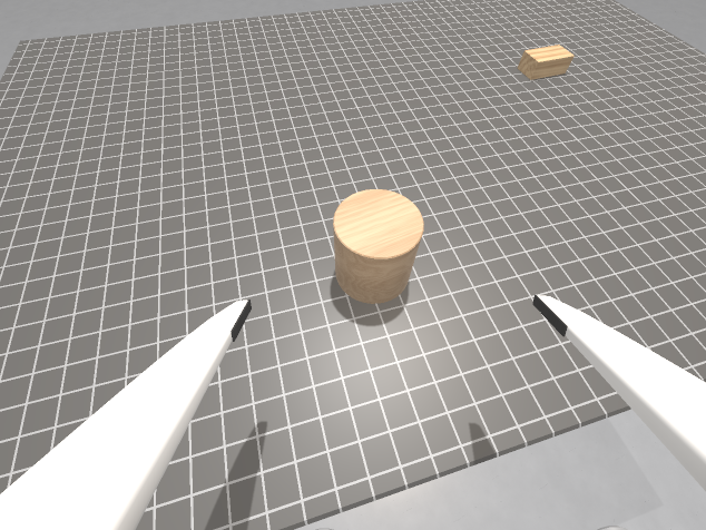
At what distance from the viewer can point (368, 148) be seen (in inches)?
12.06

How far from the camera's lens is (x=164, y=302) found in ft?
0.72

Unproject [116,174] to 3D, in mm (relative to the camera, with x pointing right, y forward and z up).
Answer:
(-197, 283, 75)

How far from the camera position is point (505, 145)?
0.31 meters

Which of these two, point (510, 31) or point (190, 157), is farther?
point (510, 31)

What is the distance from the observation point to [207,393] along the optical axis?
189 mm

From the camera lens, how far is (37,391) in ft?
0.62

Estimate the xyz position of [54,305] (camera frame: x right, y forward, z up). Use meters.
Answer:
(-0.190, 0.216, -0.026)

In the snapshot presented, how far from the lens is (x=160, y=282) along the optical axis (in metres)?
0.23

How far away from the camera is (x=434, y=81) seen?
37.0 cm

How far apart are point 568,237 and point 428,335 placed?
13.9 cm

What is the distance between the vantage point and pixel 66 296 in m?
0.22

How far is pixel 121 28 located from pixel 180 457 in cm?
248.3

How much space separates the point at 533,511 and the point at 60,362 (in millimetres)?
882

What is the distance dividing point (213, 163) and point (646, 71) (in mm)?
485

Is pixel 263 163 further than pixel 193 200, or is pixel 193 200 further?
pixel 263 163

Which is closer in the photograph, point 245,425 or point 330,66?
point 245,425
